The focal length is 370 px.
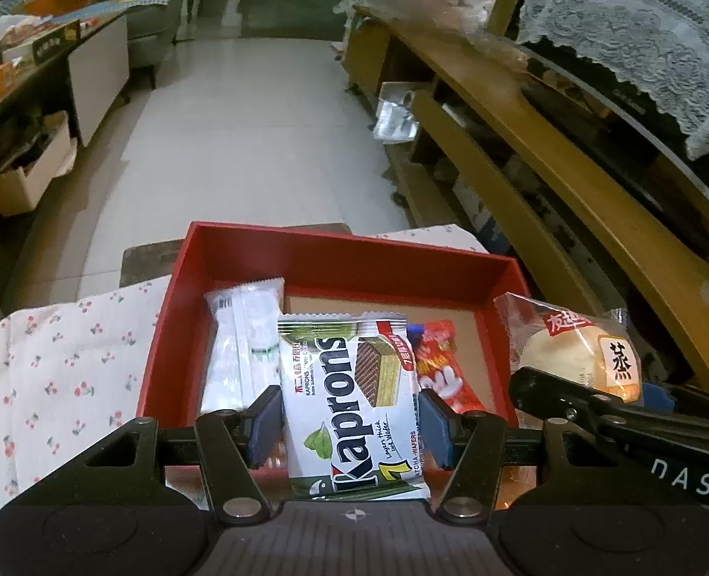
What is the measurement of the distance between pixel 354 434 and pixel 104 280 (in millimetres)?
695

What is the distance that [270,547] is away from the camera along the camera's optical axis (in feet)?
0.155

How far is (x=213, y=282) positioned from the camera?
315 mm

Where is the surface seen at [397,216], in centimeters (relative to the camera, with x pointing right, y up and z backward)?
(10.2, 17.3, -89.2)

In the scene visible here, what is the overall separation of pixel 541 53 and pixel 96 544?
86.8cm

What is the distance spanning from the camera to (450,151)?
606 millimetres

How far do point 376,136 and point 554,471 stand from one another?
91.7 centimetres

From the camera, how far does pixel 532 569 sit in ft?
0.127

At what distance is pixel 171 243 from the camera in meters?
0.380

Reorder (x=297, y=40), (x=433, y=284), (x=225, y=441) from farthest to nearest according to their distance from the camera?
(x=297, y=40) > (x=433, y=284) > (x=225, y=441)

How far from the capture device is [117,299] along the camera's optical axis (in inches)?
11.19

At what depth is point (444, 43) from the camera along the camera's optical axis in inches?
31.15

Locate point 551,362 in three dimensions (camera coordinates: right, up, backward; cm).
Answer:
(8.3, -3.0, -14.0)

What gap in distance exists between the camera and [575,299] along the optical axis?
0.374 metres

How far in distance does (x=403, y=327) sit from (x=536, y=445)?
8.5 centimetres

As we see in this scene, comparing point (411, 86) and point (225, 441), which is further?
point (411, 86)

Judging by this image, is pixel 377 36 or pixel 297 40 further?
pixel 297 40
